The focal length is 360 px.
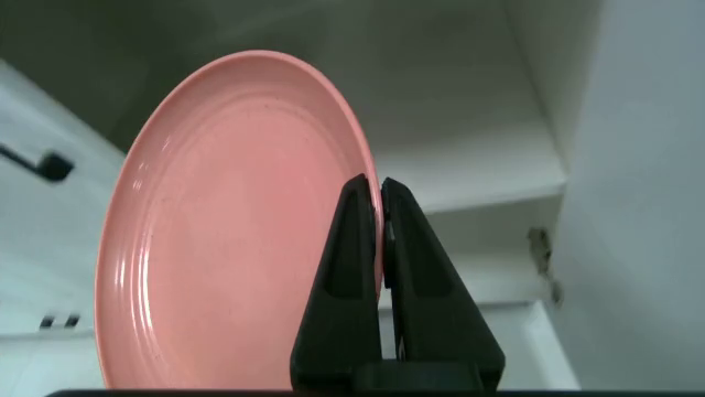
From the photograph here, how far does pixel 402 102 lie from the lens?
45.5cm

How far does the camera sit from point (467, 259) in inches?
23.92

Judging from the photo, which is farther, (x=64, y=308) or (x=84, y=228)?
(x=64, y=308)

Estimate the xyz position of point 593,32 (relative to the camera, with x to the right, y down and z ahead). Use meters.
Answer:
(0.147, -0.101, 0.214)

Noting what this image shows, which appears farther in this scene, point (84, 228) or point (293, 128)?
point (84, 228)

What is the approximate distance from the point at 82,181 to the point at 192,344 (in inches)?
10.24

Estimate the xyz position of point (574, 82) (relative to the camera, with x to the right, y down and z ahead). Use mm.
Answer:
(167, -87, 263)

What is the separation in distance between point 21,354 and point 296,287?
4.614 feet

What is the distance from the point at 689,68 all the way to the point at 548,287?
40.0 centimetres

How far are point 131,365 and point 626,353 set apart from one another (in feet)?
1.22

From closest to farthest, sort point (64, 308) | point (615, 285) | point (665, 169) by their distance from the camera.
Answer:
1. point (665, 169)
2. point (615, 285)
3. point (64, 308)

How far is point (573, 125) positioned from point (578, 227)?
0.10m

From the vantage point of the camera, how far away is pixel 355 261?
87 millimetres

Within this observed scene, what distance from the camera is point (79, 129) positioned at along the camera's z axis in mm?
288

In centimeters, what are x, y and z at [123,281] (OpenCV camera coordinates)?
(-11.3, 4.1, 17.9)

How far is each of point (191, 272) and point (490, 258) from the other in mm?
528

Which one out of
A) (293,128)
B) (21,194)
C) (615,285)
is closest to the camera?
(293,128)

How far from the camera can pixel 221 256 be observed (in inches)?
6.49

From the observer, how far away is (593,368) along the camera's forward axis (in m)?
0.41

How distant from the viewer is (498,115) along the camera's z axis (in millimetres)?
390

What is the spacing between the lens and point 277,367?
141 millimetres

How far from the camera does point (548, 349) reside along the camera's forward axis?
0.61 metres

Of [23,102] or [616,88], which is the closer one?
[616,88]
